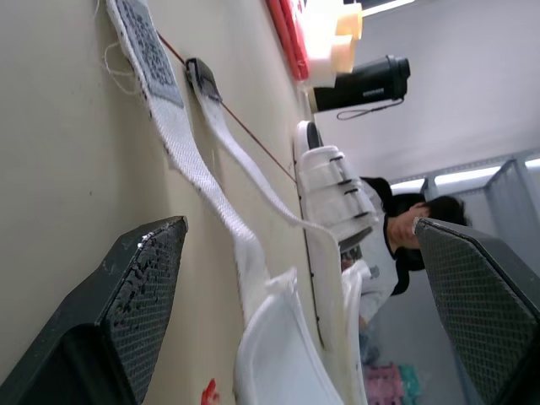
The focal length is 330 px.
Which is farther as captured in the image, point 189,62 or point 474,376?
point 189,62

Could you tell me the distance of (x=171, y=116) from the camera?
10.6 centimetres

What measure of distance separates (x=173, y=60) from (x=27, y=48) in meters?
0.069

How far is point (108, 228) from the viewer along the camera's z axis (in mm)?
87

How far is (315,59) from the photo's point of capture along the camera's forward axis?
1.782 ft

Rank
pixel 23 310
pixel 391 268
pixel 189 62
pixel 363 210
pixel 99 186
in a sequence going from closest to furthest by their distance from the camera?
1. pixel 23 310
2. pixel 99 186
3. pixel 189 62
4. pixel 363 210
5. pixel 391 268

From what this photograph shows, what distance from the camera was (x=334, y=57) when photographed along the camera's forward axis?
0.546 meters

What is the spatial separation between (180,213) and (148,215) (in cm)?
1.5

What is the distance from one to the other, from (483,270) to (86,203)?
0.303 feet

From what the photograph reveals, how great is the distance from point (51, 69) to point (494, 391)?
0.399ft

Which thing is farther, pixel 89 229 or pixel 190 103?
pixel 190 103

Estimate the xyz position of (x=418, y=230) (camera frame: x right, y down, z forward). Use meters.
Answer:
(0.046, 0.008, 0.103)

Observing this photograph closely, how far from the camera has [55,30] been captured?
0.083 m

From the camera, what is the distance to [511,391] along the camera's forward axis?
0.062 meters

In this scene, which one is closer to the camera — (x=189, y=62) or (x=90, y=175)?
(x=90, y=175)

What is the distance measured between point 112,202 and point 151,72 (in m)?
0.043

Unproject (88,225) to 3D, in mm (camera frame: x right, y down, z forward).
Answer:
(-45, 5, 81)

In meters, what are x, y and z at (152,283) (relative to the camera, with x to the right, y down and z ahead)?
(-0.027, 0.018, 0.074)

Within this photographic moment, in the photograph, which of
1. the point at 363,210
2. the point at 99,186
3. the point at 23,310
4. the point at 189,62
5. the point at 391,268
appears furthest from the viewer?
the point at 391,268

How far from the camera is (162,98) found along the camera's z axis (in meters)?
0.105

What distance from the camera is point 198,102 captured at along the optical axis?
0.150 meters

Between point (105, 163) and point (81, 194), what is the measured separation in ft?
0.043

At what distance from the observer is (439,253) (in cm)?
8.9
